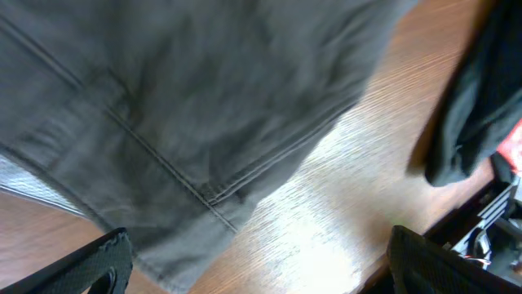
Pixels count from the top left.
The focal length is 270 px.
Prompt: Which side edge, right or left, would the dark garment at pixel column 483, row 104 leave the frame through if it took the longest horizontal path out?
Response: left

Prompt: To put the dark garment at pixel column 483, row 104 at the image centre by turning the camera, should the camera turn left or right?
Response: right

